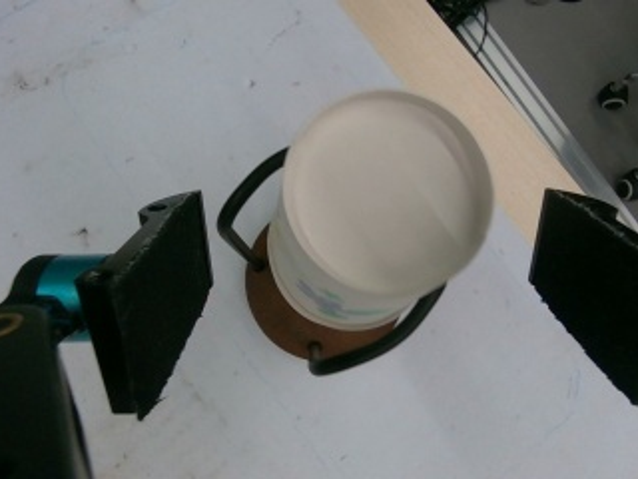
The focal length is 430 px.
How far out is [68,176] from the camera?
30.2 cm

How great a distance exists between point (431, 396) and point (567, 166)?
92.8 centimetres

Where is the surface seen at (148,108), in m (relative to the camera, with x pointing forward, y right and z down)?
(0.313, -0.121, -0.093)

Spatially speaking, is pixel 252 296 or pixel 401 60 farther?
pixel 401 60

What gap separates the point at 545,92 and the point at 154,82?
1022 mm

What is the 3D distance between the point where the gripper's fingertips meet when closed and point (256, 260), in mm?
164

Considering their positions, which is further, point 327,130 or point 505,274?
point 505,274

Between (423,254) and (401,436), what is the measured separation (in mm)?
217

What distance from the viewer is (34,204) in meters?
0.30

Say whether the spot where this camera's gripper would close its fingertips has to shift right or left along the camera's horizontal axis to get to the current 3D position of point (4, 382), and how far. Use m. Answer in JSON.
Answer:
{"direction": "left", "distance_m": 0.053}

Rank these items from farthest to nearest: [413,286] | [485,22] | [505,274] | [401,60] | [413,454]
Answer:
[485,22] > [401,60] > [505,274] > [413,454] > [413,286]

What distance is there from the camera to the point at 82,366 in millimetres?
281

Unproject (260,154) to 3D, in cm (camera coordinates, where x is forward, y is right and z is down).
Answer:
(30.9, -4.1, -6.0)

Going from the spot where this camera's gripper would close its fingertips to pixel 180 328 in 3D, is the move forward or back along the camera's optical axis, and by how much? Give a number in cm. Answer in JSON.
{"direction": "back", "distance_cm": 1.8}

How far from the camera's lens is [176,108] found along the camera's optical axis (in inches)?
12.32

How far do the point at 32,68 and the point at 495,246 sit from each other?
13.88 inches

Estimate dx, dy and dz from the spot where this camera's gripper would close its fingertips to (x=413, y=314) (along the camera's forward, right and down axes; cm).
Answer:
(5.2, 2.3, 2.2)

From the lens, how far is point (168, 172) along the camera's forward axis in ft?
1.00

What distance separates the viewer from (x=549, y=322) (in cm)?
29.4

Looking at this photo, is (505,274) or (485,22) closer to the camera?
(505,274)

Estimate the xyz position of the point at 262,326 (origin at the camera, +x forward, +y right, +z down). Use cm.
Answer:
(28.0, -3.6, 5.6)

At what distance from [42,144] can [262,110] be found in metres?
0.15

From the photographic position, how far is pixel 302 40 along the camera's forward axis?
1.067 ft

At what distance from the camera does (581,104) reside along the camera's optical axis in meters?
1.04

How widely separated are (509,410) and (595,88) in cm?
106.3

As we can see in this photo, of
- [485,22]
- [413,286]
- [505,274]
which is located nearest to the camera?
[413,286]

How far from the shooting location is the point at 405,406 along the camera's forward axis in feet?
0.93
